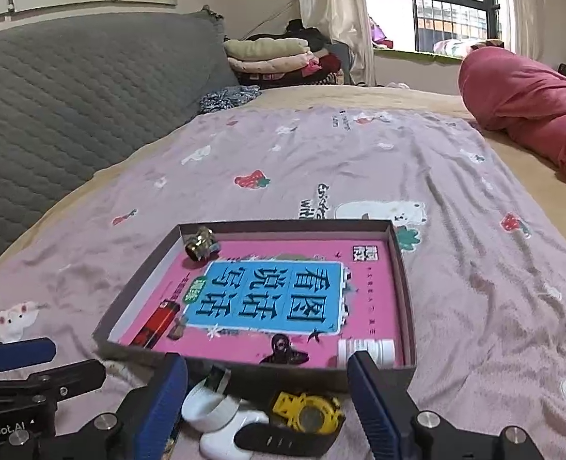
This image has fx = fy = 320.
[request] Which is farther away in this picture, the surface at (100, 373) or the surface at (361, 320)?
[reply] The more distant is the surface at (361, 320).
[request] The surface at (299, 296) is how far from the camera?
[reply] I'd estimate 330 mm.
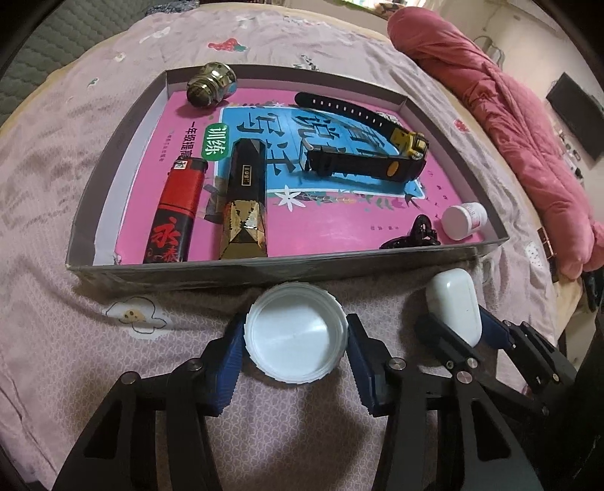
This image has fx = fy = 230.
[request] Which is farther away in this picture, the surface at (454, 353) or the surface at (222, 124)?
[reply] The more distant is the surface at (222, 124).
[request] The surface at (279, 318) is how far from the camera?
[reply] I'd estimate 111 mm.
